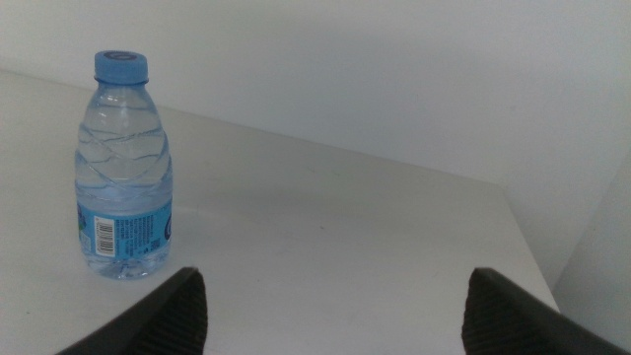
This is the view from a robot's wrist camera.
Would the gripper's fingertips stop short of the bottle on a forward move of 10 cm?
[A] No
[B] Yes
[B]
Does shifting the gripper leftward increase its distance from the blue cap seen at (119,64)?
[A] No
[B] Yes
[A]
Quick one: left or right to line the gripper up with the bottle?
[A] left
[B] right
[A]
relative to the bottle, is the blue cap seen at (119,64) down or up in the photo
[A] up
[B] down
[A]
